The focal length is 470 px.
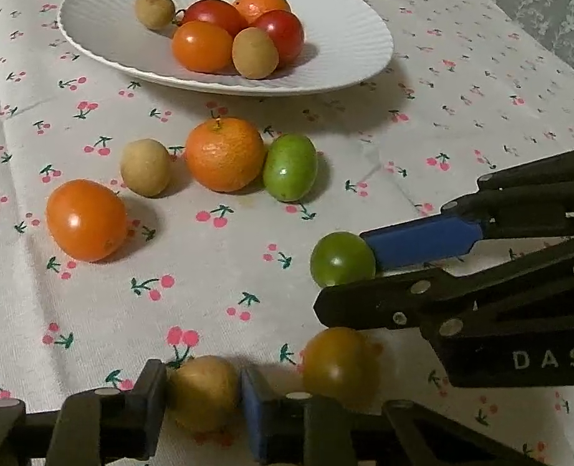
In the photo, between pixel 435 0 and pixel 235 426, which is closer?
pixel 235 426

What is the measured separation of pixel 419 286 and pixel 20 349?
14.5 centimetres

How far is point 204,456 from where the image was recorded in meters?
0.14

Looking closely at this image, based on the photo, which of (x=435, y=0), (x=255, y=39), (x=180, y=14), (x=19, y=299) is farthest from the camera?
(x=435, y=0)

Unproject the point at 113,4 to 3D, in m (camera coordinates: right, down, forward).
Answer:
(-0.111, -0.159, 0.273)

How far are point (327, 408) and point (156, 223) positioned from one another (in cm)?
13.4

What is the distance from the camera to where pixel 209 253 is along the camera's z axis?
0.20 m

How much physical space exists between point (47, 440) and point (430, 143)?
27.2cm

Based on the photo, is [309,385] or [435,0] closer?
[309,385]

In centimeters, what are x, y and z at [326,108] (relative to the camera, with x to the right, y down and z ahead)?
(2.7, -7.8, 28.7)

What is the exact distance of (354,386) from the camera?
0.15 metres

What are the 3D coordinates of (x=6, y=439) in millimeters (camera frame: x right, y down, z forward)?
(-51, 38, 68)

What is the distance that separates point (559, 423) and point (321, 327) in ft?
0.42

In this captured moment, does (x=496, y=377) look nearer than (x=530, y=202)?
Yes

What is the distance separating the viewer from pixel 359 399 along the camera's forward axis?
0.501 feet

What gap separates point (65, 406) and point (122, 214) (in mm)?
105

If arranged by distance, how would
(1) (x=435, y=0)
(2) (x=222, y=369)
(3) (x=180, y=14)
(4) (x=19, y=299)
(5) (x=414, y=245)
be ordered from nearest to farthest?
(2) (x=222, y=369), (4) (x=19, y=299), (5) (x=414, y=245), (3) (x=180, y=14), (1) (x=435, y=0)

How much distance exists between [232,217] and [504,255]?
0.15 m

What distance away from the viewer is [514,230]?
7.01 inches

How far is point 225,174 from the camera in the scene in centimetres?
20.8

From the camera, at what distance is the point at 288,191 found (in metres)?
0.22

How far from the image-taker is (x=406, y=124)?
0.29 meters

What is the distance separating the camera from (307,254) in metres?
0.21
